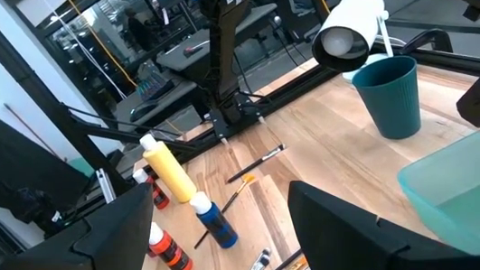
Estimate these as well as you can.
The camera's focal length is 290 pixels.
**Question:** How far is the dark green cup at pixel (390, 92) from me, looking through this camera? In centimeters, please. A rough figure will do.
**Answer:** 40 centimeters

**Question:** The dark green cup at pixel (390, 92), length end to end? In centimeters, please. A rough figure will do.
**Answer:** 12 centimeters

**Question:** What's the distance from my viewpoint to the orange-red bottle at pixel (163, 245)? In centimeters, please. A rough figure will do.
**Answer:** 44 centimeters

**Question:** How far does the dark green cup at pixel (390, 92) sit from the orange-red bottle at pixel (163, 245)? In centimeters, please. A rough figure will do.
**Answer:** 39 centimeters

